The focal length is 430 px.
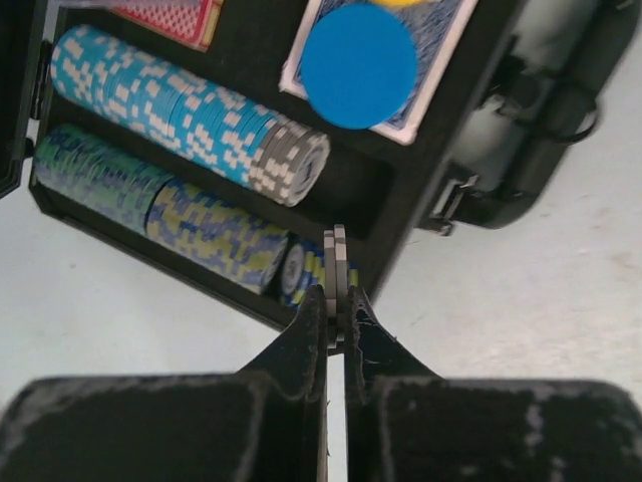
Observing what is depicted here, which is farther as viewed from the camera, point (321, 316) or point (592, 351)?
point (592, 351)

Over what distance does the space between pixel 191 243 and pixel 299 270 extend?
0.187ft

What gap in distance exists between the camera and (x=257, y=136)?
19.9 cm

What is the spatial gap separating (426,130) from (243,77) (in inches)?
3.56

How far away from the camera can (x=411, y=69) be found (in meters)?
0.180

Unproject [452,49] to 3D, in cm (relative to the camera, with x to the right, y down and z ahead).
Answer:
(5.6, -8.1, 17.9)

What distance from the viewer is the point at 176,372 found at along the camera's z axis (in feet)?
1.100

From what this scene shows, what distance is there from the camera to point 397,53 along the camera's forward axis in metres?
0.179

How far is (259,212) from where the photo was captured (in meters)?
0.226

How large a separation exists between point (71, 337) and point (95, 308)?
39mm

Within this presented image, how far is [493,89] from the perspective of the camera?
18.7 centimetres

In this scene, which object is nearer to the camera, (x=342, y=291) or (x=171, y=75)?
(x=342, y=291)

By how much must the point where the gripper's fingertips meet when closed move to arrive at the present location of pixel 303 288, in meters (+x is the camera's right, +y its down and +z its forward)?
(-0.015, 0.006, 0.069)

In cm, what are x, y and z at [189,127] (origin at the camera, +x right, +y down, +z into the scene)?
(-6.1, -5.3, 20.3)

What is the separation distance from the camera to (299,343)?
0.093 meters

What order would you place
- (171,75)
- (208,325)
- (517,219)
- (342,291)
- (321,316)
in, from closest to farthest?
1. (321,316)
2. (342,291)
3. (171,75)
4. (517,219)
5. (208,325)

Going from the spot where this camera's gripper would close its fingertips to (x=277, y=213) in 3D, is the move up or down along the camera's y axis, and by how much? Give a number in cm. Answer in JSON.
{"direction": "up", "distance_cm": 3.2}

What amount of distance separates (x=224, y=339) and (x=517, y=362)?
0.659 feet

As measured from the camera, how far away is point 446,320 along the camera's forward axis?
27.1 centimetres

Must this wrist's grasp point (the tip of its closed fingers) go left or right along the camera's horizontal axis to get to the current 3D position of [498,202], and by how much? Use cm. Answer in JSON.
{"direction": "right", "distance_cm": 8.5}

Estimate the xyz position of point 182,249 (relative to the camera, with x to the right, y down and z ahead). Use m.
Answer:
(-0.072, 0.004, 0.228)

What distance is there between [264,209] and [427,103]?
95mm

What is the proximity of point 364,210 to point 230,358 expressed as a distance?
0.169 meters

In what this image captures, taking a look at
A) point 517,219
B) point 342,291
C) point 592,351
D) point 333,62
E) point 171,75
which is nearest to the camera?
point 342,291

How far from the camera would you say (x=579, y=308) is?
248 mm

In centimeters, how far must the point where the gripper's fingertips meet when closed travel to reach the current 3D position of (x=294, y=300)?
7.7

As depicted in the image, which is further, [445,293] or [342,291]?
[445,293]
